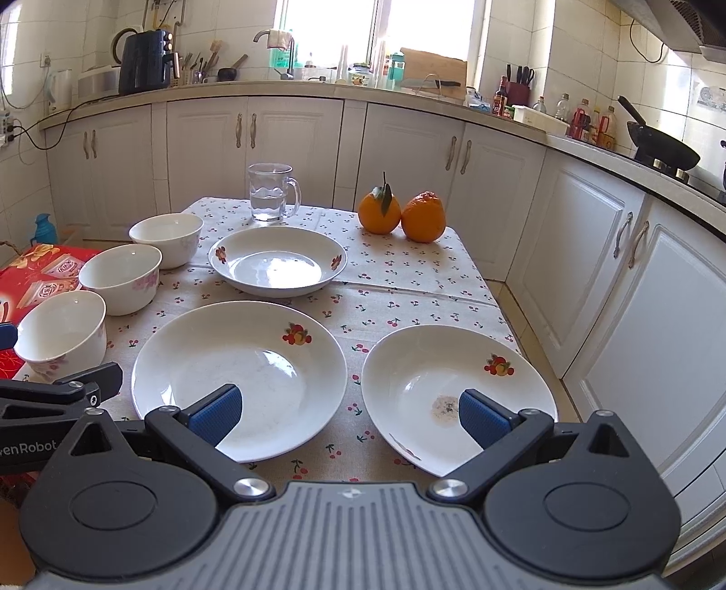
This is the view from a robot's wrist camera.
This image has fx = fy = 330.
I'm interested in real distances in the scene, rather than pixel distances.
How far from point (413,209) is point (508,150)? Roughly is fine.
91 cm.
What is the depth value of point (421,97)? Roughly is fine.
104 cm.
How far from the camera would you say point (255,110) is? Roughly is fine.
111 cm.
